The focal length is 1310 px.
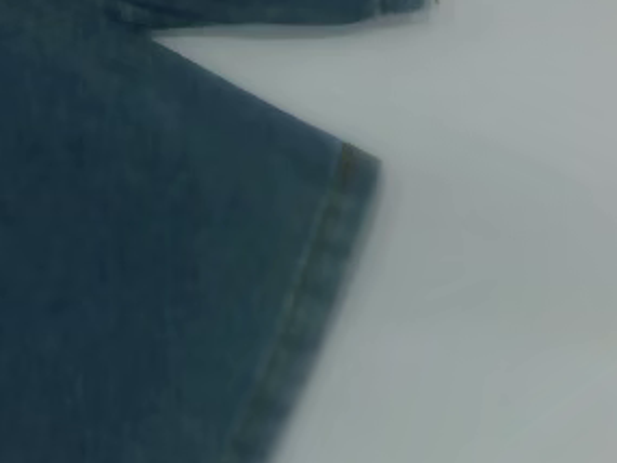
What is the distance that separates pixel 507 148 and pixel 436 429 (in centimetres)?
10.1

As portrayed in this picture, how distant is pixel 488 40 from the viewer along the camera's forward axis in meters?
0.472

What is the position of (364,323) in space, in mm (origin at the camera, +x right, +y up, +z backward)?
(19, -30, -434)

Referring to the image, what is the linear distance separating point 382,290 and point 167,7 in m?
0.136

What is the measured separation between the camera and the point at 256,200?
1.487 ft

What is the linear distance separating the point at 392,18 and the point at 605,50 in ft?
0.241

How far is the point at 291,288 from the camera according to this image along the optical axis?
0.440 metres

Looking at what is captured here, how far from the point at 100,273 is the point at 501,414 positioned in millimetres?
142

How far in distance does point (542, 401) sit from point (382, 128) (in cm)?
11.0

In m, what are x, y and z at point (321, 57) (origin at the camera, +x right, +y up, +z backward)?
(0.004, 0.062, -0.475)

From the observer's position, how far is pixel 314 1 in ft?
1.590

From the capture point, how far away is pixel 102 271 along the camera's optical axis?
0.448 meters

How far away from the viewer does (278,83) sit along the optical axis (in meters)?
0.473

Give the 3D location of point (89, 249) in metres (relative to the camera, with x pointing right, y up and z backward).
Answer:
(-0.076, -0.006, -0.452)

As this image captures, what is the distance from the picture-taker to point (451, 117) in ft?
1.513

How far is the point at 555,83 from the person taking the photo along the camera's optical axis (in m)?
0.463

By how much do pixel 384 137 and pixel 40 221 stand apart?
123mm

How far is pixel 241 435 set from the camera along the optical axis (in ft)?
1.384
